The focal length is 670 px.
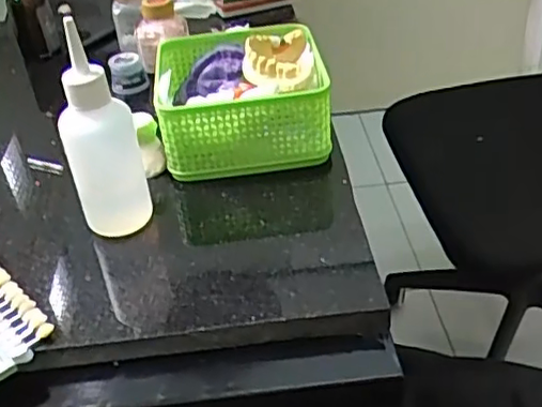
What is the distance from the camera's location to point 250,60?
20.68 inches

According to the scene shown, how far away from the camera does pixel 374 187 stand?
1931 mm

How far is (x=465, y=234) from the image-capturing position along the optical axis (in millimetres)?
1253

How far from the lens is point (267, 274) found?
16.79 inches

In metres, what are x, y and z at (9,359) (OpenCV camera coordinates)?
(-0.149, 0.089, 0.378)

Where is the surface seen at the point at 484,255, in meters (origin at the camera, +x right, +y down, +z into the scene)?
(0.399, 0.097, 1.255)

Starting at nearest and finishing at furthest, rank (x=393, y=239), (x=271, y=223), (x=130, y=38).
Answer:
(x=271, y=223), (x=130, y=38), (x=393, y=239)

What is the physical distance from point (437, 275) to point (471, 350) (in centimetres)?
22.8

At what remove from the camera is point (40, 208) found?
20.17 inches

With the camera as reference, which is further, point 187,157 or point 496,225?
point 496,225

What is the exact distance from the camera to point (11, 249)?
1.532ft

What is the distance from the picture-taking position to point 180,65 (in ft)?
1.958

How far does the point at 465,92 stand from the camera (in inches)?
54.82

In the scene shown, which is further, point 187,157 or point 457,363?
point 457,363

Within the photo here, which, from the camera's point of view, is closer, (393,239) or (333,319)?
(333,319)

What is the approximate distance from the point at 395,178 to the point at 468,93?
1.612 feet

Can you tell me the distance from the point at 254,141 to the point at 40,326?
8.07 inches

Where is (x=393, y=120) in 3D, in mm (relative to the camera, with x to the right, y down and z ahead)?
(242, -163, 1322)

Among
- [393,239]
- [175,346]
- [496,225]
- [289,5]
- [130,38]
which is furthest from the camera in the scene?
[393,239]

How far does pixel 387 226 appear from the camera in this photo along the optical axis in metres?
1.749

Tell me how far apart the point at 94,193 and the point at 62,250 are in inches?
1.83

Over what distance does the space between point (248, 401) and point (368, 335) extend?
82mm

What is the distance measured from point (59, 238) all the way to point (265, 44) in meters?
0.225
